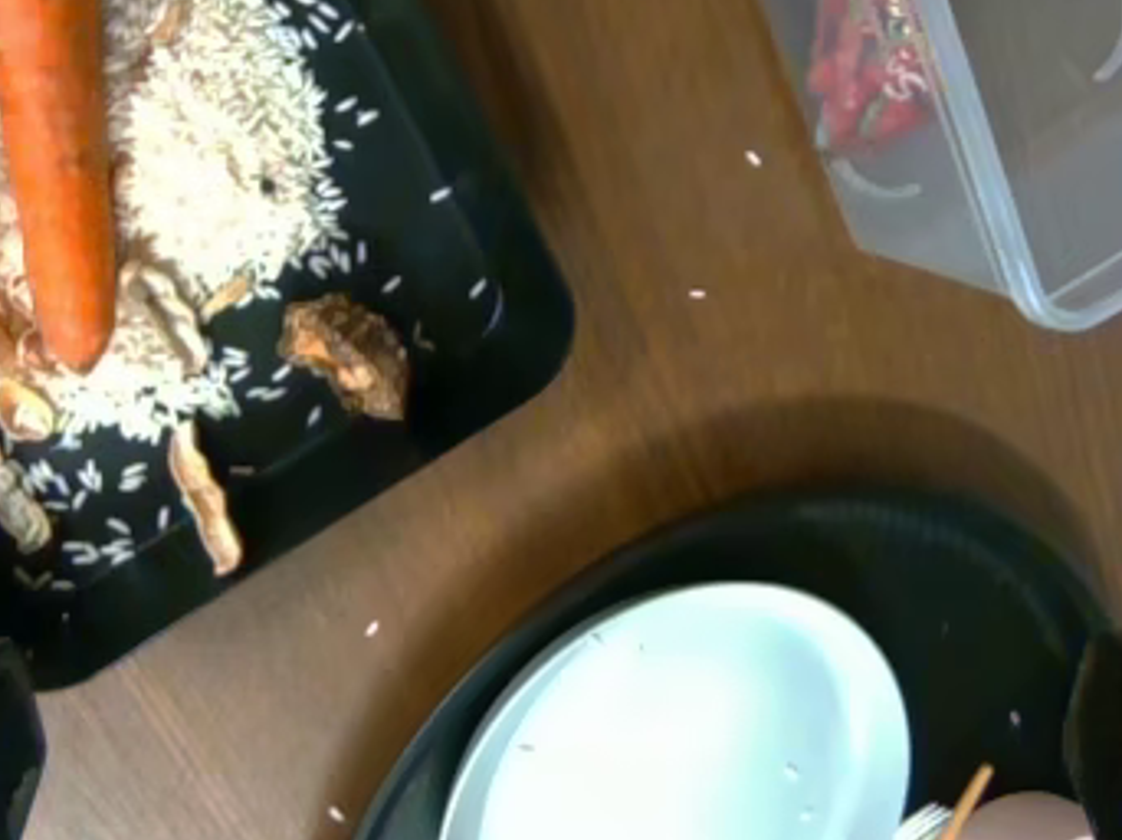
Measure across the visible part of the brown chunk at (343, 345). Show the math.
Actual span ≈ 4.1 cm
Edges: (294, 306), (405, 394)
Span in the image = sqrt((405 - 294)^2 + (394 - 306)^2) = 142 px
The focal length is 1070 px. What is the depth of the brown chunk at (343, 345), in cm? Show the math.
Depth = focal length * actual span / span in the image = 1070 * 4.1 / 142 = 30.9 cm
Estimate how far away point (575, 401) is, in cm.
35.6
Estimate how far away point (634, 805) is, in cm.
39.0
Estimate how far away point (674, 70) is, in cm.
34.7
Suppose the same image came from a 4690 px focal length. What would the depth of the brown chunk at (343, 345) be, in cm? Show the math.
Depth = focal length * actual span / span in the image = 4690 * 4.1 / 142 = 135.4 cm
